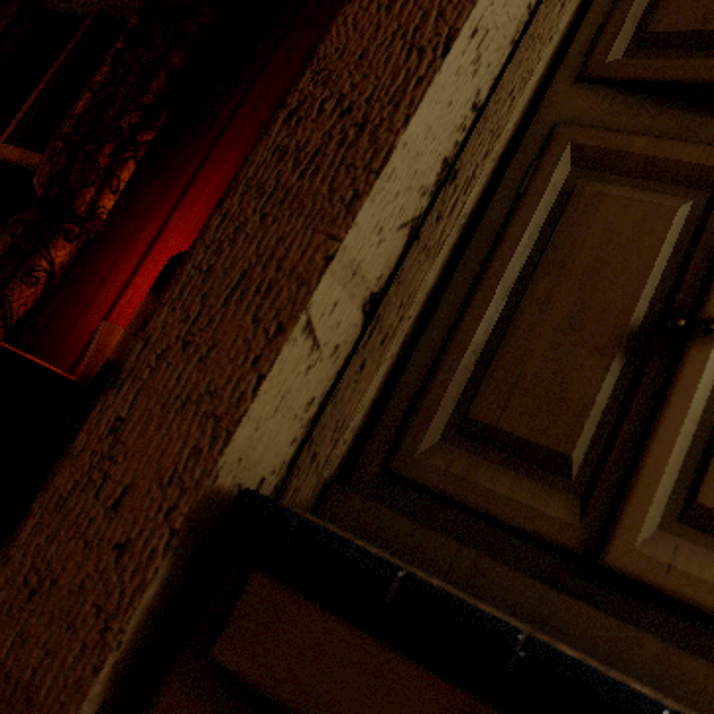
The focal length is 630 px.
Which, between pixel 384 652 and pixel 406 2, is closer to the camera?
pixel 384 652

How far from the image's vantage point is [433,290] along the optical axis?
3.09ft

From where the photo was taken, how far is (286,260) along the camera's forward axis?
0.83 m

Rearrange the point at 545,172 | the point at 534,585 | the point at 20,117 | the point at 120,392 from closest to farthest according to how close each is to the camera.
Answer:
the point at 534,585 → the point at 120,392 → the point at 545,172 → the point at 20,117

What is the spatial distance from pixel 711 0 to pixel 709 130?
8.7 inches

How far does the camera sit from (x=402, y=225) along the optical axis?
2.95 feet

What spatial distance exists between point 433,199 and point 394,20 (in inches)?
10.0

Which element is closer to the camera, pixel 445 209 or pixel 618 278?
pixel 618 278

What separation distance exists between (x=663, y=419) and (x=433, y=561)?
32cm

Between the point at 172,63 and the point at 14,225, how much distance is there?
2.22 ft

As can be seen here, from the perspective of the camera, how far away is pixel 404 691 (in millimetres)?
547

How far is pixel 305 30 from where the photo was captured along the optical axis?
2165 millimetres

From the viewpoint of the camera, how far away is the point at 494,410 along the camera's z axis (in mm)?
801

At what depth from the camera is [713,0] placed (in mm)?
912

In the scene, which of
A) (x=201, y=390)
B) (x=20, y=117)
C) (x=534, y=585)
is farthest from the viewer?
(x=20, y=117)

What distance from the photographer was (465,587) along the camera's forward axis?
28.3 inches

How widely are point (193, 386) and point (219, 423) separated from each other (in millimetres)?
69

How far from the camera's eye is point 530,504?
73 centimetres

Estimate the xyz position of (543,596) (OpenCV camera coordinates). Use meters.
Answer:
(0.21, 0.27, 0.68)

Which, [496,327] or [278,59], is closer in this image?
[496,327]

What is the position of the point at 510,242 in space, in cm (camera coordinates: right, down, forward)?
(23, -16, 90)

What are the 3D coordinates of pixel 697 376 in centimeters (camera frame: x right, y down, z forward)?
(41, 2, 70)

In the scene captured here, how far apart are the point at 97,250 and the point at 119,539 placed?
1553 mm
